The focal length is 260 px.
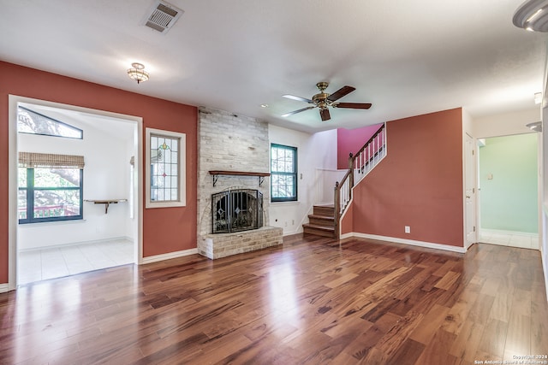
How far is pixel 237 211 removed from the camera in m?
5.21

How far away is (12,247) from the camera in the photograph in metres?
3.07

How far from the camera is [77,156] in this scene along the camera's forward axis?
5.69 meters

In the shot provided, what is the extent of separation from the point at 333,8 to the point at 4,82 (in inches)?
149

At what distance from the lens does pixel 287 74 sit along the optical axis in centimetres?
332

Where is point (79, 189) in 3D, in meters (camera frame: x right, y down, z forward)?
(-4.38, 0.15, 5.76)

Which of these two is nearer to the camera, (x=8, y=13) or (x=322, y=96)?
(x=8, y=13)

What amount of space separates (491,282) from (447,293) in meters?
0.85

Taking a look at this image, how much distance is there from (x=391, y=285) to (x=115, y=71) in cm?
437

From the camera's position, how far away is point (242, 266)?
3.94 metres

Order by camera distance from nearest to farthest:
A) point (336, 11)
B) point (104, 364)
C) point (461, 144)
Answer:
point (104, 364)
point (336, 11)
point (461, 144)

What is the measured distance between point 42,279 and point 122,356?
254 centimetres

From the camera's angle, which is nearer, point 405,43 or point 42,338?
point 42,338

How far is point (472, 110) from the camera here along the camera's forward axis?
4816 millimetres

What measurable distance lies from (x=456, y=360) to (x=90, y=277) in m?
4.16

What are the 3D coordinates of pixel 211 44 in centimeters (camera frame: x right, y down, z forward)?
(-64, -141, 262)

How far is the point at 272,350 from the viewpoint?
1.92 metres

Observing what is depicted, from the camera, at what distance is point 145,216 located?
4113 mm

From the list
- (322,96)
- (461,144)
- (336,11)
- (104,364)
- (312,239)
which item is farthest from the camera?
(312,239)

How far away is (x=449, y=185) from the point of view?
15.9ft

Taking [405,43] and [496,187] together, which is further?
[496,187]

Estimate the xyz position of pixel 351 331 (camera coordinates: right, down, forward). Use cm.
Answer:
(65, 126, 217)

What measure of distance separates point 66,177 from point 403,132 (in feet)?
24.2
